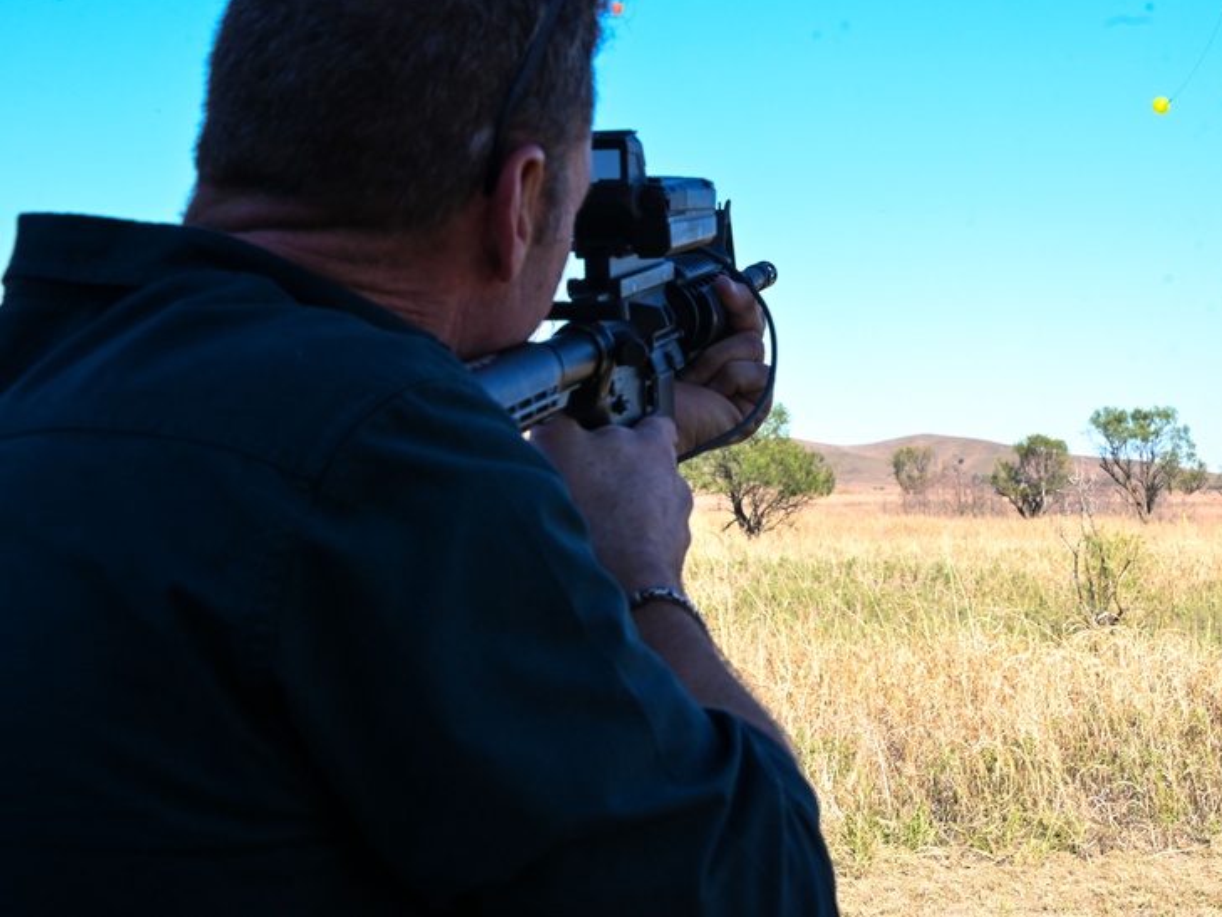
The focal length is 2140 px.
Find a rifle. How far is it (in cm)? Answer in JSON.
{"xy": [629, 302], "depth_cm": 126.1}
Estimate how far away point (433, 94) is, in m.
0.924
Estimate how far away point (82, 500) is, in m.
0.820
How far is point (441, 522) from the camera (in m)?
0.826
